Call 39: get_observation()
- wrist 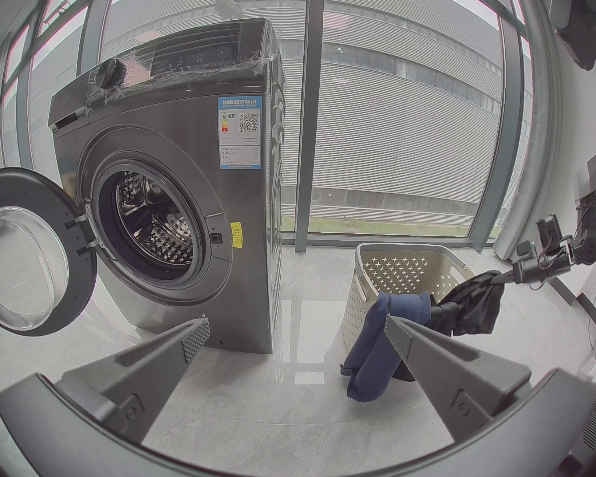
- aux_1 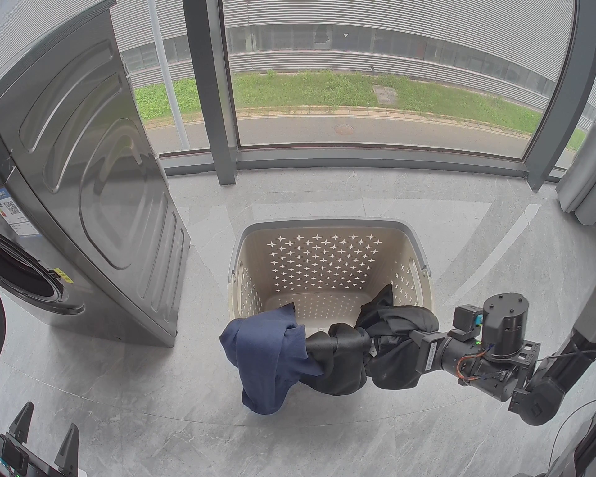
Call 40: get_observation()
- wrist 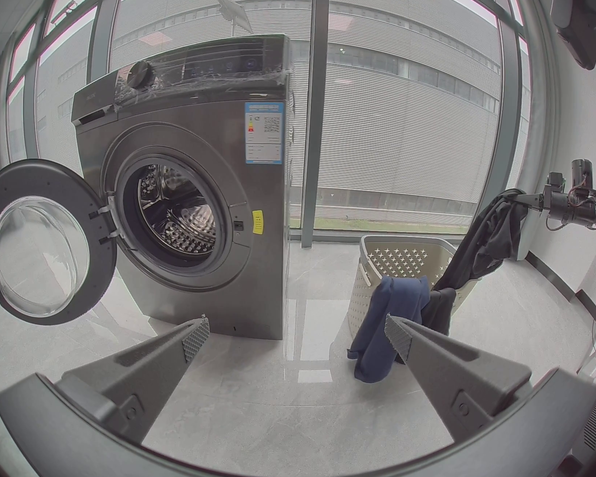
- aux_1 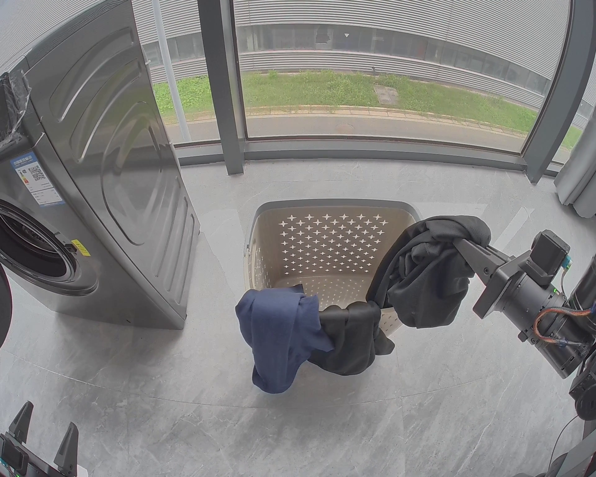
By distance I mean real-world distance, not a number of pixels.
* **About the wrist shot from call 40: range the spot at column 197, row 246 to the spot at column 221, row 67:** 48 centimetres
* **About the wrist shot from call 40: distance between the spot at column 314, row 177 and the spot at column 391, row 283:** 71 centimetres
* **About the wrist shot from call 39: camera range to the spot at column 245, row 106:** 23 centimetres
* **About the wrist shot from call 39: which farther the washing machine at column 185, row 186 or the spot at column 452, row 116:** the spot at column 452, row 116
